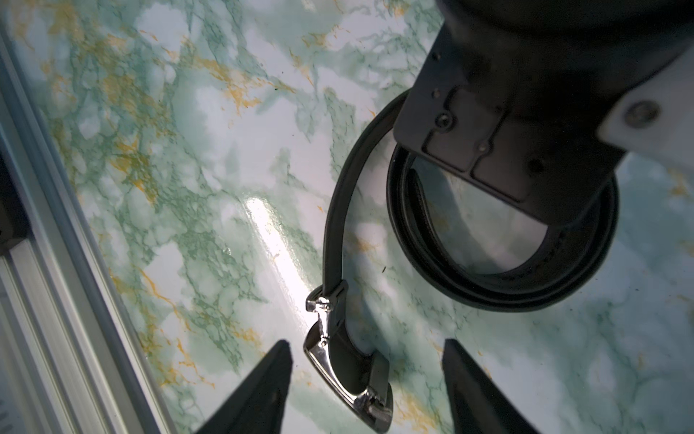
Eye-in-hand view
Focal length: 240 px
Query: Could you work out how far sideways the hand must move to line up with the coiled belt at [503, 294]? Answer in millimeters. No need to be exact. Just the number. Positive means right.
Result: 82
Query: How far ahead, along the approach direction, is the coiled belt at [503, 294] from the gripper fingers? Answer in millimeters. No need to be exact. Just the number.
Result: 43
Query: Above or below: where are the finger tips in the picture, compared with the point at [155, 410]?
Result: above
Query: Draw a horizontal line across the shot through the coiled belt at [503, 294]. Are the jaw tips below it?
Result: yes
